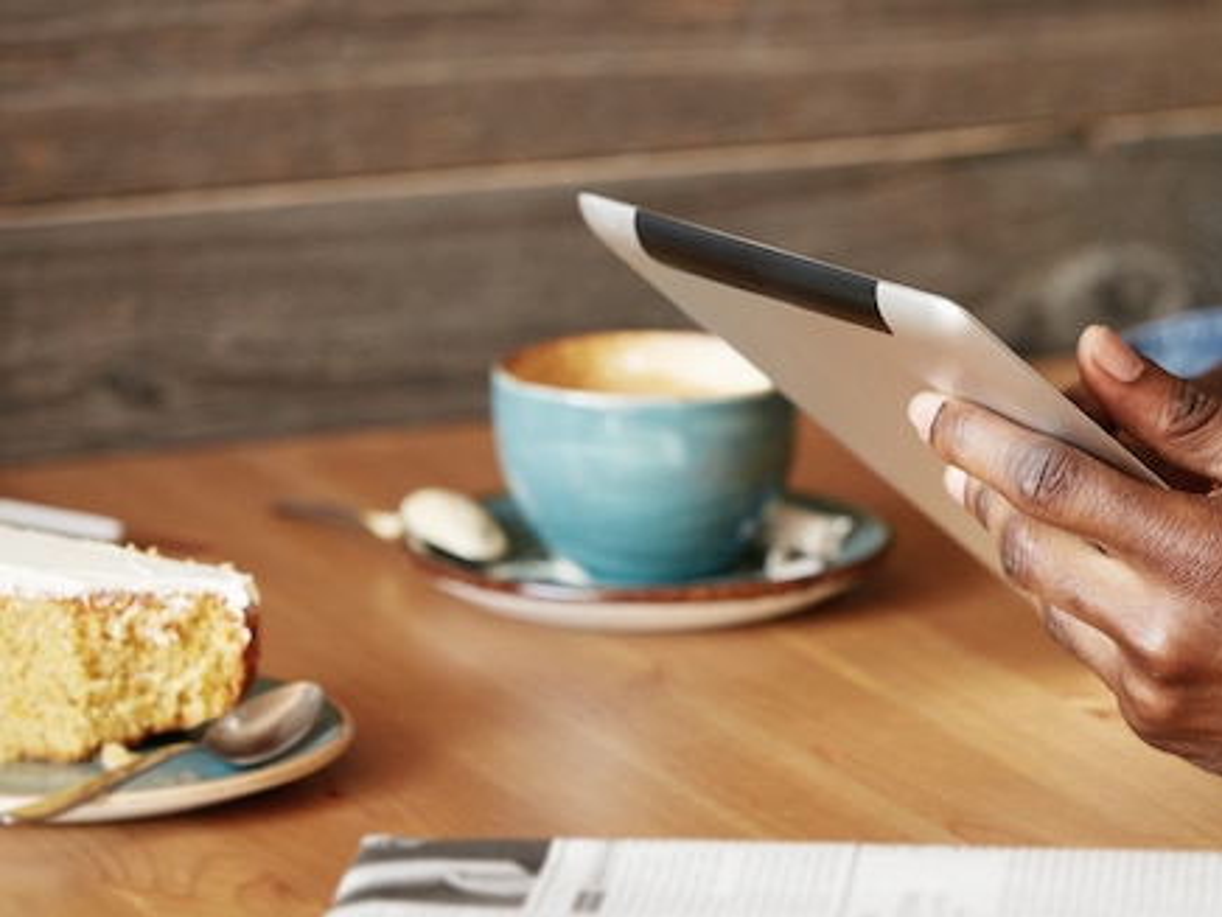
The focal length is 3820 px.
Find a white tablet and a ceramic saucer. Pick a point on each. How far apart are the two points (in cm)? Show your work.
White tablet: pixel (850, 351), depth ~ 114.1 cm
Ceramic saucer: pixel (662, 601), depth ~ 126.7 cm
Offset in the image plane ~ 9.8 cm
Depth offset = 126.7 - 114.1 = 12.6 cm
Straight-line distance = sqrt(offset in the image plane**2 + depth offset**2) = sqrt(9.8**2 + 12.6**2) = 16.0 cm
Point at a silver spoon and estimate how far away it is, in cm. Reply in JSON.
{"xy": [419, 522], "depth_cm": 132.4}
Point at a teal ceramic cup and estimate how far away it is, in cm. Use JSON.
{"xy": [640, 450], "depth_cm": 128.2}
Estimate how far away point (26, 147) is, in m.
1.659
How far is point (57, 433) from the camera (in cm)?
173.3
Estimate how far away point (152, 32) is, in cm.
166.9
